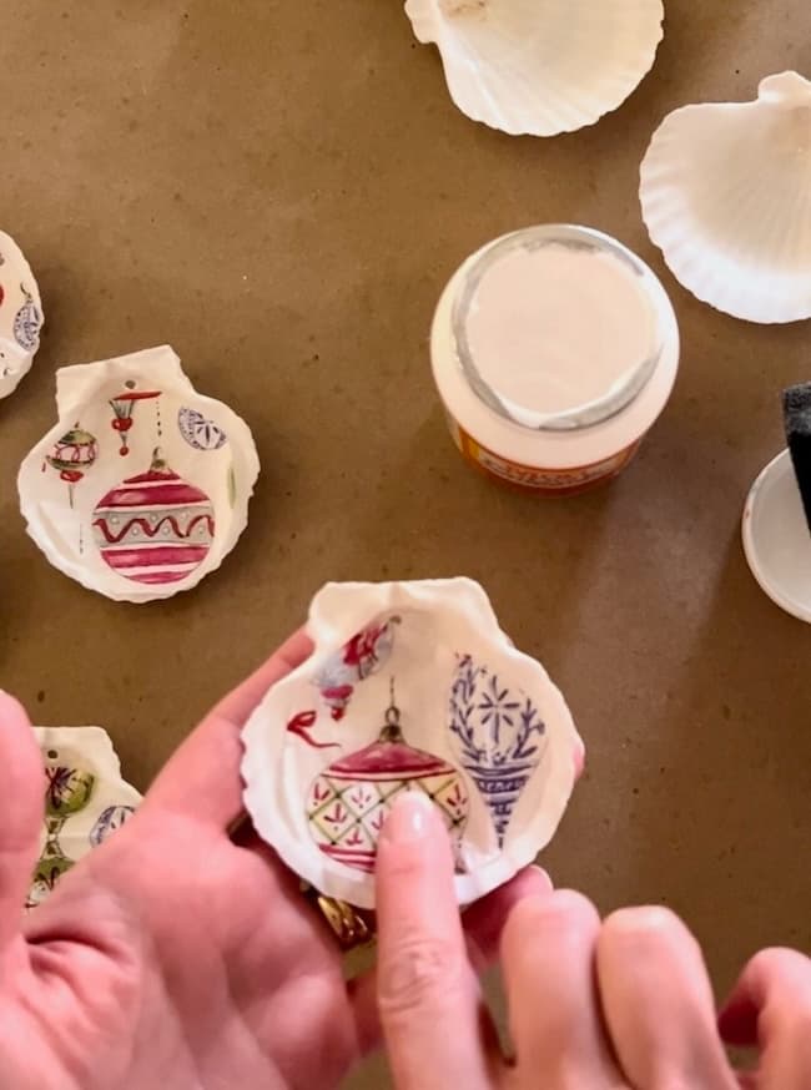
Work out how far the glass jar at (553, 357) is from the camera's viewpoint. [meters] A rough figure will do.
0.51 m

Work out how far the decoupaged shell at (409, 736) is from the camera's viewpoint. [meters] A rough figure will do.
0.51 m

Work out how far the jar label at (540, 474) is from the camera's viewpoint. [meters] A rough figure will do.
0.52 m

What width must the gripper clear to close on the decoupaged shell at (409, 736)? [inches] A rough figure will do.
3 in

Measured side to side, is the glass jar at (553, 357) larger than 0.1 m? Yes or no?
no

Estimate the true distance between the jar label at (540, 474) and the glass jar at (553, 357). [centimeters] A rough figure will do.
3 cm

